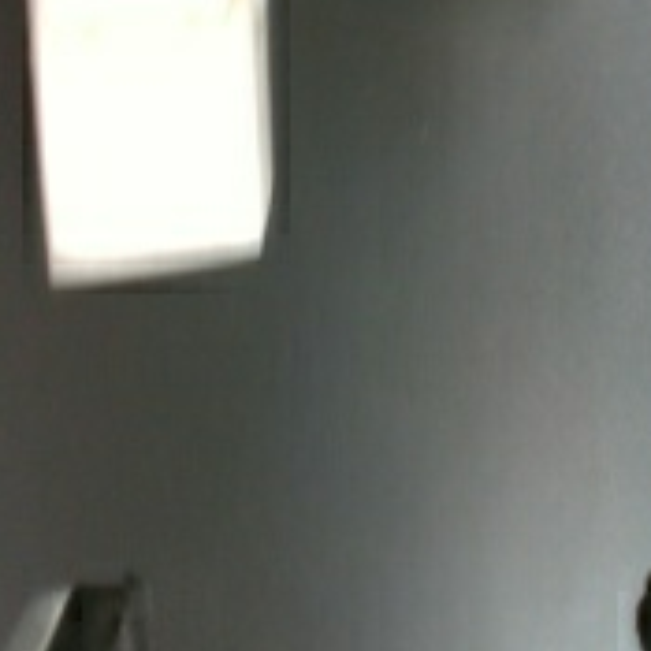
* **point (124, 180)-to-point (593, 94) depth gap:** 0.031 m.
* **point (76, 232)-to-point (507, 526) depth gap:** 0.044 m.
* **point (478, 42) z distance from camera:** 0.114 m.
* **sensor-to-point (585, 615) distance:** 0.133 m.
